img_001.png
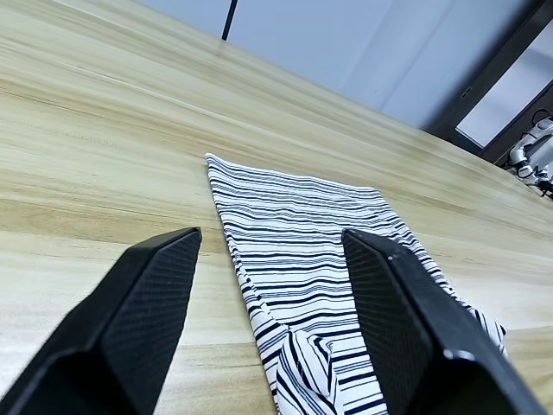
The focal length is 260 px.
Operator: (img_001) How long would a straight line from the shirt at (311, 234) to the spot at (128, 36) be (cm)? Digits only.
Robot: 49.9
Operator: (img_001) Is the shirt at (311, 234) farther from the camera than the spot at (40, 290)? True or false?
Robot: True
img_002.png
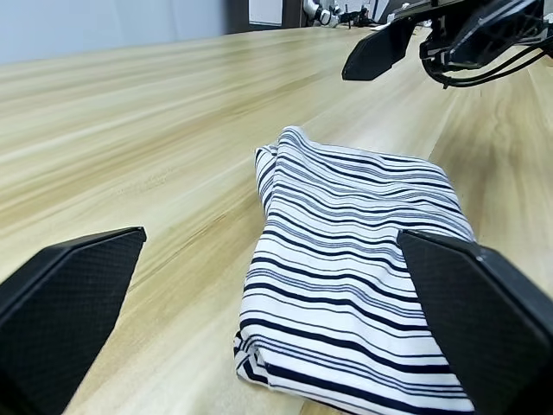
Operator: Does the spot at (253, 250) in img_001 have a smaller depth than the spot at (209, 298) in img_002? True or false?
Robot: False
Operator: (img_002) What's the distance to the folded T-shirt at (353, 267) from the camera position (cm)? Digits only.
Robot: 17.1
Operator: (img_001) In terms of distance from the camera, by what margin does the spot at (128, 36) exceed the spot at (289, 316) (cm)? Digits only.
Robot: 25.1
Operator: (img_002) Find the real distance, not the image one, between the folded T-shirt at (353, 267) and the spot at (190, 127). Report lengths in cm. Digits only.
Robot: 29.7
